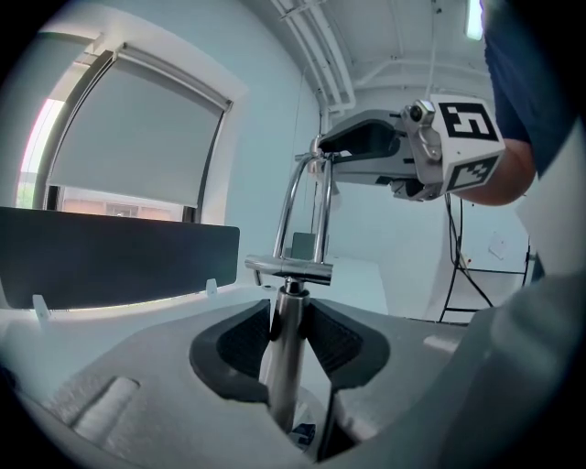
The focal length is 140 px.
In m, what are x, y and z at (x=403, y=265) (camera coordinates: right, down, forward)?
(1.275, 0.369, 1.316)

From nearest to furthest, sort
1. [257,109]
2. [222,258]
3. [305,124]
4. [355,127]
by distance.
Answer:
[355,127]
[222,258]
[257,109]
[305,124]

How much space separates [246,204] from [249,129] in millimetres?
412

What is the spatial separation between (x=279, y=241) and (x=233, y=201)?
22.61 inches

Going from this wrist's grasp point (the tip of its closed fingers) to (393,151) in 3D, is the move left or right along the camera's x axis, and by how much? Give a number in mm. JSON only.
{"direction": "right", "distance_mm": 99}

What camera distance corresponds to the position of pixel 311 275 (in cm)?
9.3

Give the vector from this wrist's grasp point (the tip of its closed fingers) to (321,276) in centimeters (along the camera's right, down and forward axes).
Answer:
(1.2, -2.4, -1.8)

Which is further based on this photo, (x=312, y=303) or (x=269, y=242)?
(x=269, y=242)

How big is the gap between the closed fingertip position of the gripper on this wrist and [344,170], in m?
0.134

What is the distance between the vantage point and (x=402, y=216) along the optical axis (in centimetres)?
134.3

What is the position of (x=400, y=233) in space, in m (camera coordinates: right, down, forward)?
(1.243, 0.001, 1.349)

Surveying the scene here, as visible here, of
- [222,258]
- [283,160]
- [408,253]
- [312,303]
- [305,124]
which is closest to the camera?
[312,303]

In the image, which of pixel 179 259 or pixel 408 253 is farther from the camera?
pixel 408 253

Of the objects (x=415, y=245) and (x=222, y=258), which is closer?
(x=222, y=258)

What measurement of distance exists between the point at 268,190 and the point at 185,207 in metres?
0.485

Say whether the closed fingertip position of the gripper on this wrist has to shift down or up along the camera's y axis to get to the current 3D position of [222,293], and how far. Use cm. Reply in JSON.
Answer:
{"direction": "down", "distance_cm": 18.1}

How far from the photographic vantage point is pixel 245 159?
0.631m

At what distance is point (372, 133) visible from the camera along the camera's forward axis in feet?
0.445

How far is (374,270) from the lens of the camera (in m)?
1.097

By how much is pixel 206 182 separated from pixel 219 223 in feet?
0.967

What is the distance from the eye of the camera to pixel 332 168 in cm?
14.1

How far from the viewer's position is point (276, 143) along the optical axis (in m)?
0.828

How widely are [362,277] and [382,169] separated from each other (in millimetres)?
944

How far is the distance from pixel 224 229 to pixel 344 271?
0.887 m

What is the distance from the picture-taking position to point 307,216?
1.402 meters

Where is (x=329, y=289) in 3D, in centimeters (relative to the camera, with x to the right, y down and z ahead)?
(18.3, 28.2, 64.4)

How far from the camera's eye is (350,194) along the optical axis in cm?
160.4
